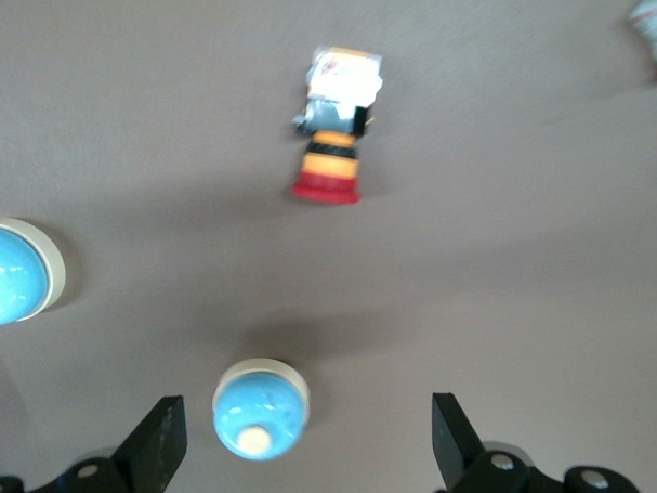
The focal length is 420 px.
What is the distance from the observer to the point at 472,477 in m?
0.098

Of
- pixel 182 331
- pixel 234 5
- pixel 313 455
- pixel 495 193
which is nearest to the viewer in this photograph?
pixel 234 5

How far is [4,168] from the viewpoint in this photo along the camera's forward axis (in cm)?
24.5

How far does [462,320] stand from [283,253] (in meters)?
0.125

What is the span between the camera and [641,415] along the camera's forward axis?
294mm

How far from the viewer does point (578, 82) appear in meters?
0.232

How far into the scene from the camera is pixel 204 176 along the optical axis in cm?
24.6

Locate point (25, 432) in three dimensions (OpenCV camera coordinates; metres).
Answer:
(-0.213, 0.131, 0.295)

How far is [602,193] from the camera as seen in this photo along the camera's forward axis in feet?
0.819

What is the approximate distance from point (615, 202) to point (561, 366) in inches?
4.54

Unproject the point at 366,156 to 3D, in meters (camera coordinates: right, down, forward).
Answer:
(0.022, -0.052, 0.243)

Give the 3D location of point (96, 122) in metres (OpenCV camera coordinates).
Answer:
(-0.131, -0.070, 0.238)

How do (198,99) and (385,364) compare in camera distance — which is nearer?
(198,99)

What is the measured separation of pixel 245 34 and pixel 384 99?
8.3 cm

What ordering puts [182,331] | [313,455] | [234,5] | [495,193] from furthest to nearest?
[313,455], [182,331], [495,193], [234,5]

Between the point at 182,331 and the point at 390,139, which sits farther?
the point at 182,331

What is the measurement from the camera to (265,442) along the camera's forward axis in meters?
0.247

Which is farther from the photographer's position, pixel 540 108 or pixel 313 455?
pixel 313 455

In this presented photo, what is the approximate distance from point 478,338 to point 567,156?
4.96 inches

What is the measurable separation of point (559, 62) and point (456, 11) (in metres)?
0.065

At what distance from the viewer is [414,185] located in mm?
248

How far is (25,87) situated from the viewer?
23.2 cm

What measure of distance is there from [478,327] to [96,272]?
24.7cm
